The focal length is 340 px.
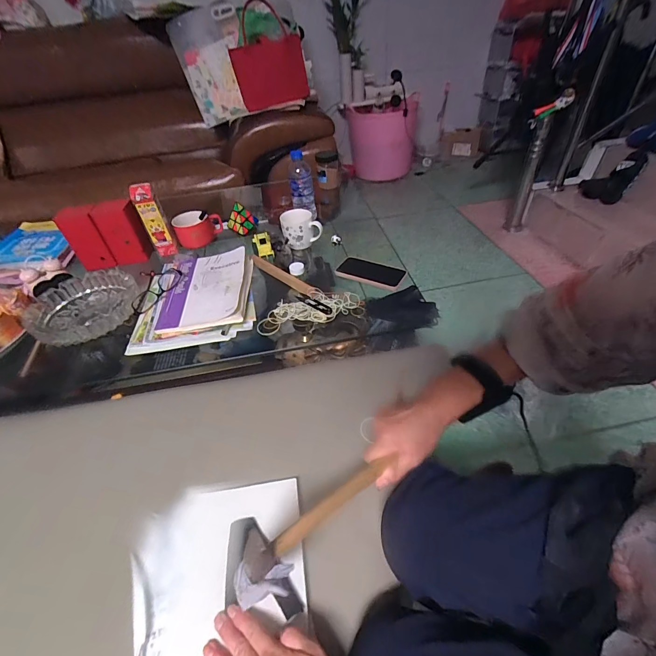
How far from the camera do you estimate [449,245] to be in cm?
162.8

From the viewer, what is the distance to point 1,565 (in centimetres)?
54.1

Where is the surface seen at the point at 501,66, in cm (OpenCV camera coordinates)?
(101.4, -152.9, 199.7)

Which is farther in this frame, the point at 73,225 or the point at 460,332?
the point at 460,332

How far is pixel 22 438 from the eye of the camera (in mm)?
635

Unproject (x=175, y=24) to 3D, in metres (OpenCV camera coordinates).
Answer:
(-0.743, -1.481, 1.666)

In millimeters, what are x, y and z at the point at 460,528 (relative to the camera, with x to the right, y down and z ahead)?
(146, 222, 378)

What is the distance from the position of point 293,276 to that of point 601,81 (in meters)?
1.575

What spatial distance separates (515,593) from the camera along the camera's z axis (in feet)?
1.106

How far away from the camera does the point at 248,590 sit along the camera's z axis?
1.038 feet

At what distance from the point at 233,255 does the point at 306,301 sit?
9.70 inches

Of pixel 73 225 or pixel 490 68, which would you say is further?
pixel 490 68

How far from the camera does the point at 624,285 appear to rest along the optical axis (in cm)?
30.5

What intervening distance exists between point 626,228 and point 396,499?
1.485 meters

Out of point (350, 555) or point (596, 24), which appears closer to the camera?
point (350, 555)

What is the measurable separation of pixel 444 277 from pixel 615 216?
707mm

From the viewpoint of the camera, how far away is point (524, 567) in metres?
0.341

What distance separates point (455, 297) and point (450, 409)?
1038 millimetres

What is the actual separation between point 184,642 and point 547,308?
1.779 feet

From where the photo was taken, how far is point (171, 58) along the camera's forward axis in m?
1.894

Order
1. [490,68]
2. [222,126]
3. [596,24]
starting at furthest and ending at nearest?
[490,68] > [222,126] > [596,24]

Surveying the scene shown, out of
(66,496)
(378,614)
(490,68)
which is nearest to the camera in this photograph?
(378,614)

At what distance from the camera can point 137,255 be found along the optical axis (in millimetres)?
909
